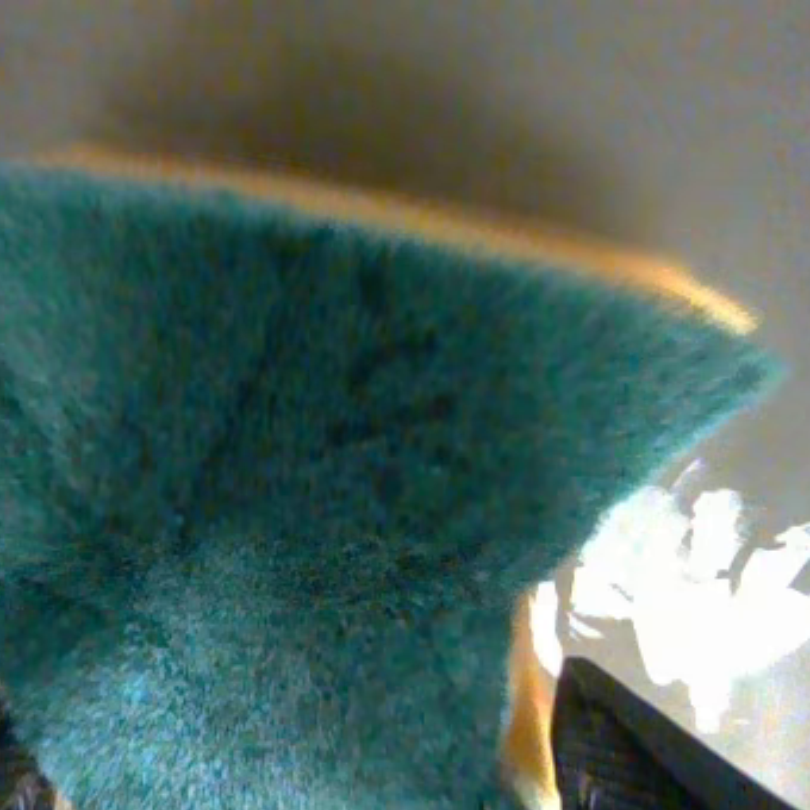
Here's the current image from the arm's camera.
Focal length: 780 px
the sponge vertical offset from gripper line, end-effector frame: Up 0.045 meters.
